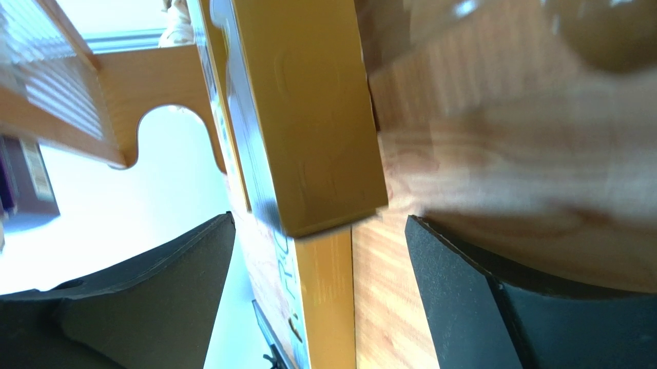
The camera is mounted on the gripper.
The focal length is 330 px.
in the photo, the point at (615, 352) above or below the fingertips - below
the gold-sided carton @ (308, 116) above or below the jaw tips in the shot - above
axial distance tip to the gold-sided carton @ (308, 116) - 6mm
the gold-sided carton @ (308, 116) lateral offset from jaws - 5mm left
